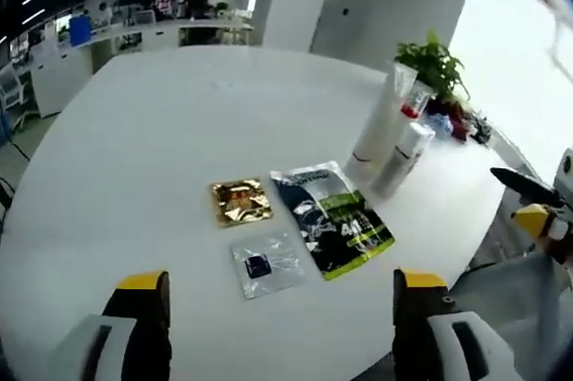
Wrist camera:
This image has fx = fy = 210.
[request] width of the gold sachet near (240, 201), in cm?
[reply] 6.3cm
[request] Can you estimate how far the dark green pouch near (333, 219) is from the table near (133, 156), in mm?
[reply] 298mm
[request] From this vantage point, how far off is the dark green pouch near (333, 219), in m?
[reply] 0.256m
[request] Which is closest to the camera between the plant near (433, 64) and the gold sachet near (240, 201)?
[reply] the gold sachet
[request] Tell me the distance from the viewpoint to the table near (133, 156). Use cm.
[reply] 26.8cm
